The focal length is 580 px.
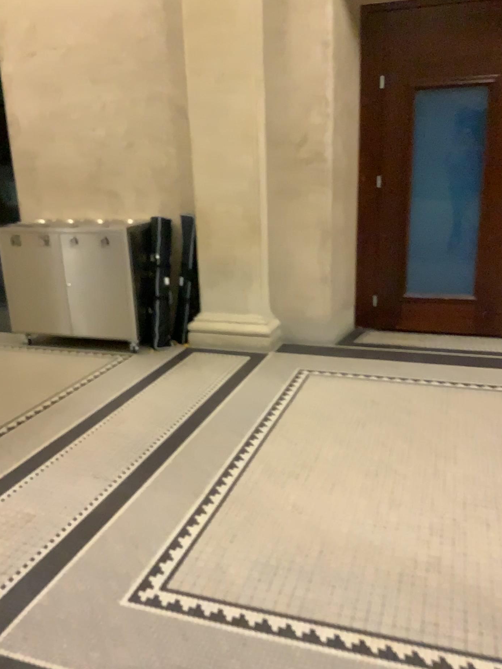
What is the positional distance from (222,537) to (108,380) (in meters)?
2.03

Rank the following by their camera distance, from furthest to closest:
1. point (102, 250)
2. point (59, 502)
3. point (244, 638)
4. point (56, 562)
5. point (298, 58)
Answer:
point (102, 250)
point (298, 58)
point (59, 502)
point (56, 562)
point (244, 638)

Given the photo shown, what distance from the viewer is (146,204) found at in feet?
16.3

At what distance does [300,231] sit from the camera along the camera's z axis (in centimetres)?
455

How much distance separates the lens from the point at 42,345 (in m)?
4.94

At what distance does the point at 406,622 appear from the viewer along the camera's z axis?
1898mm

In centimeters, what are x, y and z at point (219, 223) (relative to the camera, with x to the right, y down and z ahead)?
(-25, -87, 454)

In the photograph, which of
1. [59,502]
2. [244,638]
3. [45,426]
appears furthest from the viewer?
[45,426]

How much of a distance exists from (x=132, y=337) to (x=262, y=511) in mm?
2576

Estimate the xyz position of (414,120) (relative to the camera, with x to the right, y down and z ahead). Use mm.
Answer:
(1289, -1684, 4553)

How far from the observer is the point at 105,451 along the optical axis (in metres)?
3.09

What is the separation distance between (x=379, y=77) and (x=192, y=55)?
1.48 m

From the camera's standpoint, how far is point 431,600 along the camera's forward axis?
6.53 ft

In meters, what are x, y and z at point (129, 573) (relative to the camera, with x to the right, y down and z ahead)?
(-0.45, 0.88, 2.16)

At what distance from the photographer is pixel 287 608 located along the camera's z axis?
1974mm

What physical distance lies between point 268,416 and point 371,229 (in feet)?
7.06

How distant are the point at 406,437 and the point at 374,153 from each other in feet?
8.43

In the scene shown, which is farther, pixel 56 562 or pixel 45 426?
pixel 45 426

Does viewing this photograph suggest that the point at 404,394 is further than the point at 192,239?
No

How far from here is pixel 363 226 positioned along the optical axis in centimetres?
490

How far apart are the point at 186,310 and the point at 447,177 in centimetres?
236

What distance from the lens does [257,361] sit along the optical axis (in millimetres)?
4401

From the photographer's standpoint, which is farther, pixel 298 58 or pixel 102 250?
pixel 102 250
